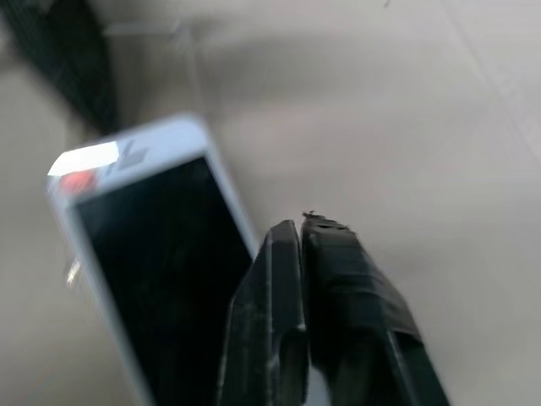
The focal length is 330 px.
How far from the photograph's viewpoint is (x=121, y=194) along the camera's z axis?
11.4cm

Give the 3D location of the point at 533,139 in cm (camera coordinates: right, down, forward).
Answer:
(15.3, -3.6, 18.8)

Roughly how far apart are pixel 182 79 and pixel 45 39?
5.7cm

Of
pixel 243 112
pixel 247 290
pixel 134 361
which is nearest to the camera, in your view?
pixel 247 290

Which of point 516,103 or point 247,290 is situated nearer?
point 247,290

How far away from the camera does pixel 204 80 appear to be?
0.16 m

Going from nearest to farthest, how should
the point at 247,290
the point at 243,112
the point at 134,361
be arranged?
the point at 247,290
the point at 134,361
the point at 243,112

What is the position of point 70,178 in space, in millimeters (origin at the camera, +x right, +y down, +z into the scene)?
(-65, -8, 110)

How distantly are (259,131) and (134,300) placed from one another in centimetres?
8.9

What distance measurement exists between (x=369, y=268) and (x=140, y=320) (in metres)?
0.08

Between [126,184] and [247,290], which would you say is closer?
[247,290]

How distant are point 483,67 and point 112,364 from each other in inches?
9.87

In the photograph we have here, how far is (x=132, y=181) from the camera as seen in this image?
11.5 cm

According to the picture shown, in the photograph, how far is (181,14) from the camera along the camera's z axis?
0.550ft

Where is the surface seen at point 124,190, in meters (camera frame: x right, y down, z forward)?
(-0.049, -0.004, 0.114)

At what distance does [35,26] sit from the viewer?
11.0 cm

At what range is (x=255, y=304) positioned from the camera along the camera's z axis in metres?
0.06

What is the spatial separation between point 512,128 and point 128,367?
225 mm

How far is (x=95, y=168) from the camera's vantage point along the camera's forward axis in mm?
113

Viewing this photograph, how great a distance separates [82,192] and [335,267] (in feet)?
0.29

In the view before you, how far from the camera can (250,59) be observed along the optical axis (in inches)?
6.71

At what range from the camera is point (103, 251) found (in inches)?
4.31

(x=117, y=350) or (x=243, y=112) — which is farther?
(x=243, y=112)
